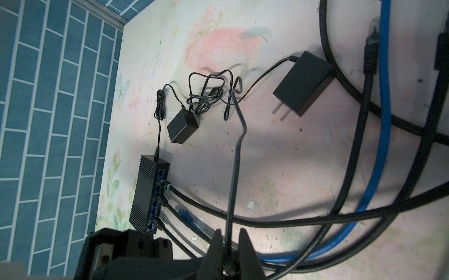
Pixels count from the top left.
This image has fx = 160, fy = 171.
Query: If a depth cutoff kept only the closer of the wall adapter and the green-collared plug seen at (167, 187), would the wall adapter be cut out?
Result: no
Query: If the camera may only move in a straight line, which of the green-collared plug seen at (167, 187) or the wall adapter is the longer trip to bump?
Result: the green-collared plug
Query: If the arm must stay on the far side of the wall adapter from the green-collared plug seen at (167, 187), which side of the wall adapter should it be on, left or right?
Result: right
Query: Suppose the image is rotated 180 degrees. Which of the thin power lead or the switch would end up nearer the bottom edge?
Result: the thin power lead
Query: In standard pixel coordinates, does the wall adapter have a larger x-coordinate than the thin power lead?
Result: yes
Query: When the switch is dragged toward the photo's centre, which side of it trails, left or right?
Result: left
